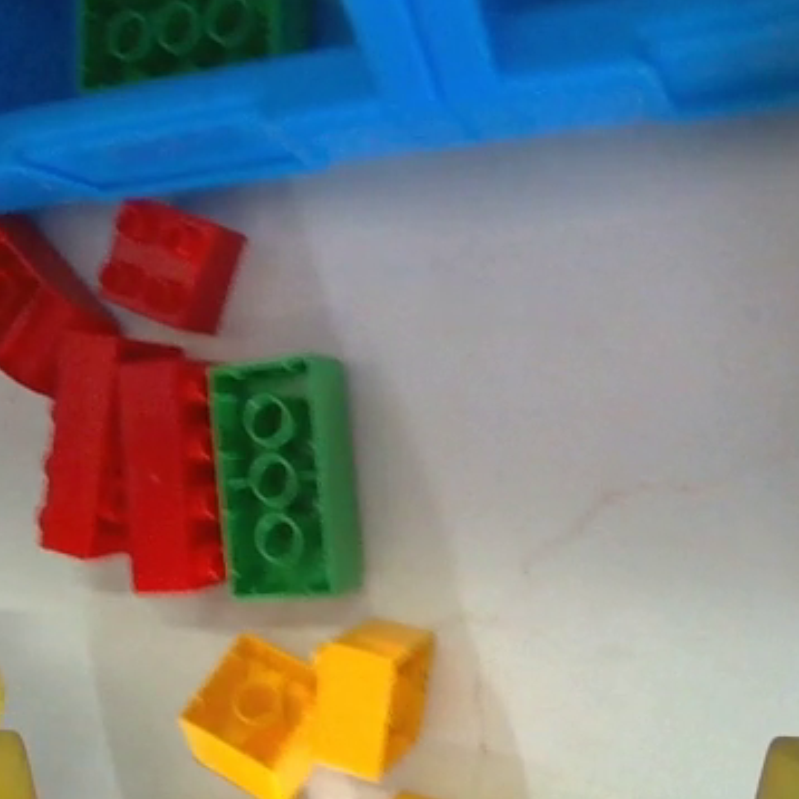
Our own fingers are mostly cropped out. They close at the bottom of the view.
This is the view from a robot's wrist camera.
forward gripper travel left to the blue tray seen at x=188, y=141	15 cm.
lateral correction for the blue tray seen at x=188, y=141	Left.
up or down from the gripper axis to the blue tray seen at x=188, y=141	Up.
